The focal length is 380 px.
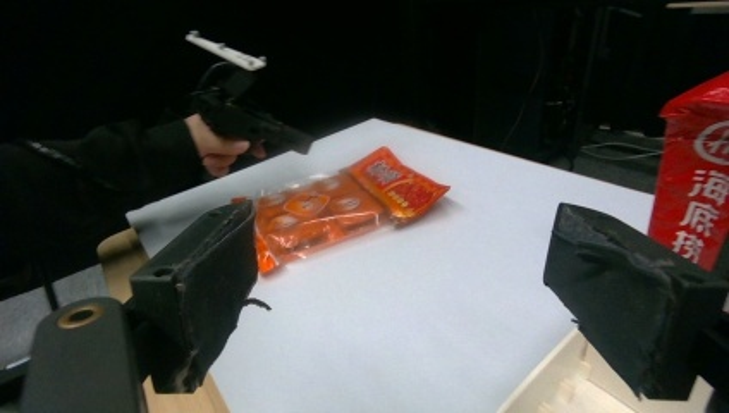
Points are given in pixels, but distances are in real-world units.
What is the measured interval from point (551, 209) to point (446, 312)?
0.212 meters

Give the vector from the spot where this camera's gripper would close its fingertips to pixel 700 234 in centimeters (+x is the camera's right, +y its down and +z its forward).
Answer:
(19.1, 1.1, 10.8)

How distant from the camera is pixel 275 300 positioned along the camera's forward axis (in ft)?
1.226

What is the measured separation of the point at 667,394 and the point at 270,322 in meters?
0.325

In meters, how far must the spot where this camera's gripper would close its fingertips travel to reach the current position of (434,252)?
0.307

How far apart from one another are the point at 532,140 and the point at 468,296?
1.510 m

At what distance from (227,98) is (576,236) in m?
0.425

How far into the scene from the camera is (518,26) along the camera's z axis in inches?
54.37

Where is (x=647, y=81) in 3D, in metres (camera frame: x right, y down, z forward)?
(1.395, -0.611, 1.824)

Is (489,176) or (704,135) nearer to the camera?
(704,135)

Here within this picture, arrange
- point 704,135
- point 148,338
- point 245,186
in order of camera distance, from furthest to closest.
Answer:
point 245,186
point 704,135
point 148,338

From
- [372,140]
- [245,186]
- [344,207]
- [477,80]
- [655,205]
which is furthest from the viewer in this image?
[477,80]

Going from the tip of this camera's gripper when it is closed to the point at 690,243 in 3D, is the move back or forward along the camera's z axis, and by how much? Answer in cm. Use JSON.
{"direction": "forward", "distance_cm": 11.3}

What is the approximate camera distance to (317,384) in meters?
0.291

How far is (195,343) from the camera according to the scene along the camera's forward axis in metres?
0.067

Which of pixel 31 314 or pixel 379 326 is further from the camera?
pixel 31 314

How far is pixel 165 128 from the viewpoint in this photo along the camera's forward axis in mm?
436

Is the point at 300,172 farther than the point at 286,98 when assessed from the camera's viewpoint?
No

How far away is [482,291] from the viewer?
0.352m

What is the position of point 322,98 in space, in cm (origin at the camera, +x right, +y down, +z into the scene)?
(-16.3, -42.2, 147.4)

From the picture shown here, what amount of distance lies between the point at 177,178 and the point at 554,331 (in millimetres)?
428

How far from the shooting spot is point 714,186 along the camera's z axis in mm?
209

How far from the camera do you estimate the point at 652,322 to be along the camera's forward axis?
0.064m

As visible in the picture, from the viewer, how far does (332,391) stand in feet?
0.930

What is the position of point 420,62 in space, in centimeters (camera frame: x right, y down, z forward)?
(24.4, -61.6, 160.7)

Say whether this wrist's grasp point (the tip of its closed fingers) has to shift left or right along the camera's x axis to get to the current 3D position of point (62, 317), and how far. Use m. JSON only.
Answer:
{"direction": "left", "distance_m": 0.057}

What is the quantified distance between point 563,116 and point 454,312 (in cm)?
174.8
